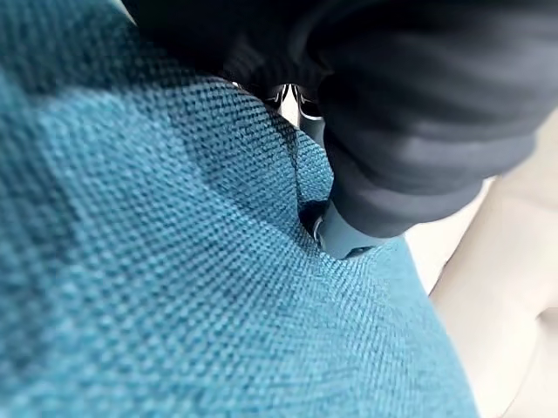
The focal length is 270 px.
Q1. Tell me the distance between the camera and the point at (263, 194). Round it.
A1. 8 cm

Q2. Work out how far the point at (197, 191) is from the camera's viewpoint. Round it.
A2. 7 cm

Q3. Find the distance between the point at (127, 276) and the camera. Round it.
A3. 5 cm

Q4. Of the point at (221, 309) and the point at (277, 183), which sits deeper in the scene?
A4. The point at (277, 183)

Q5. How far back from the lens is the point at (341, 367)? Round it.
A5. 8 cm

